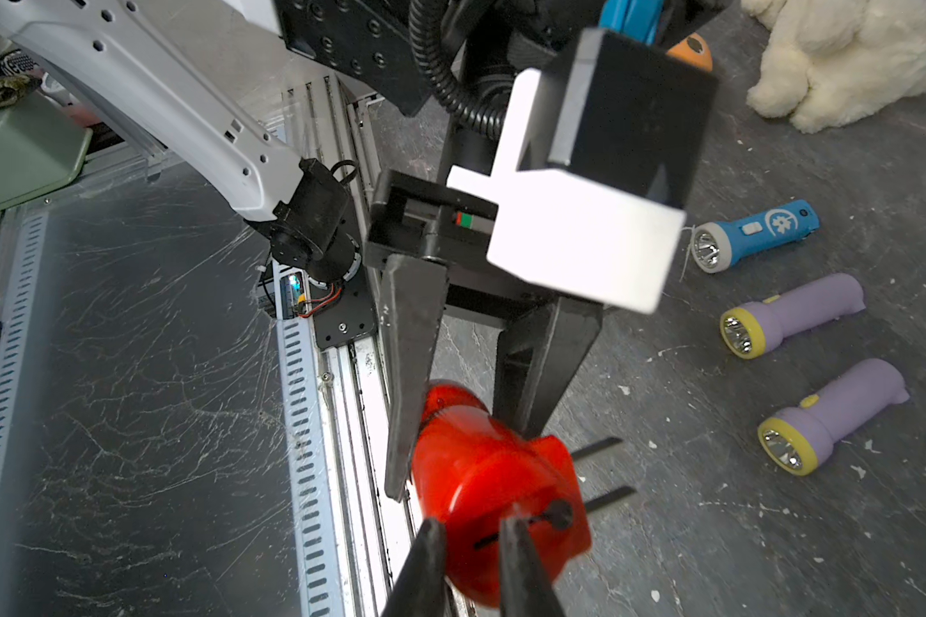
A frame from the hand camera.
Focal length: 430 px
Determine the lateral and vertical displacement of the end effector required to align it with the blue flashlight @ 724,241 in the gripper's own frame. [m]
0.238 meters to the right, 0.059 meters down
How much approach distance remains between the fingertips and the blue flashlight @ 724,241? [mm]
336 millimeters
